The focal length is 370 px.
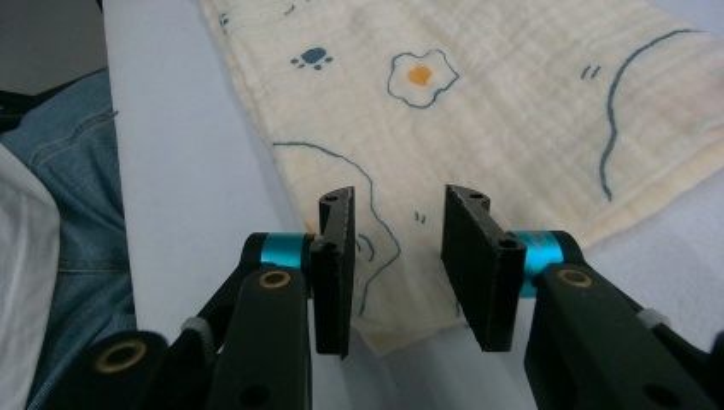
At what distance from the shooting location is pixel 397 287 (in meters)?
0.107

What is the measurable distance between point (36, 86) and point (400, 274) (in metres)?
1.652

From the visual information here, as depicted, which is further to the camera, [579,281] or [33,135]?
[33,135]

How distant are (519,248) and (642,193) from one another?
2.77 inches

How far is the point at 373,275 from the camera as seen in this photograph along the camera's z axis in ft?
0.360

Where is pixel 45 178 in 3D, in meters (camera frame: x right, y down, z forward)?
(-0.237, -0.021, 0.276)

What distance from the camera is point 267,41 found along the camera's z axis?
0.178 m

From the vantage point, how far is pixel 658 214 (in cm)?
10.5

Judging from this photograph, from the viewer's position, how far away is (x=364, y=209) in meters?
0.120

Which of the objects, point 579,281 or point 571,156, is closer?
point 579,281

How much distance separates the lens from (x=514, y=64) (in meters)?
0.141

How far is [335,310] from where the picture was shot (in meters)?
0.074

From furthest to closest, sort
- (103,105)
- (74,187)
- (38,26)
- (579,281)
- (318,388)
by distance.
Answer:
(38,26), (103,105), (74,187), (318,388), (579,281)

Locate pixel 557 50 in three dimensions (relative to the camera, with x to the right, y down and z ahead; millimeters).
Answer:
(73, -57, 136)

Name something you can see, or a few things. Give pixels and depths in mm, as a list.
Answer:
- cloth (513, 110): 131 mm

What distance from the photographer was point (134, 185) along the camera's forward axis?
15.0 centimetres

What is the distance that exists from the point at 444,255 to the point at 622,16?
11.2 cm

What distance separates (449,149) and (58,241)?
0.862 ft
